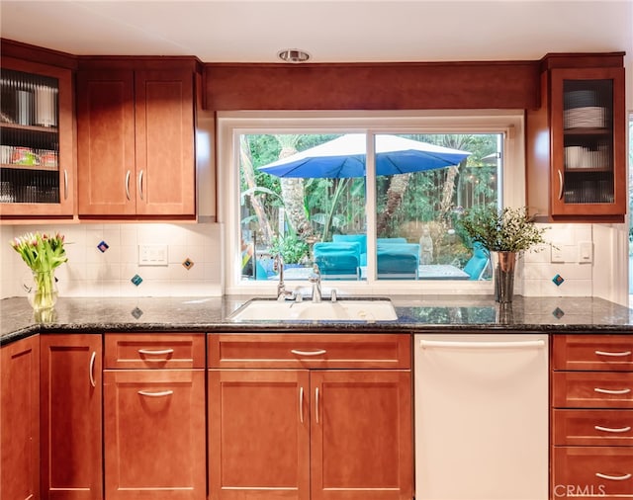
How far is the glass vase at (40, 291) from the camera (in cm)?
238.3
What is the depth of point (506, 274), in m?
2.523
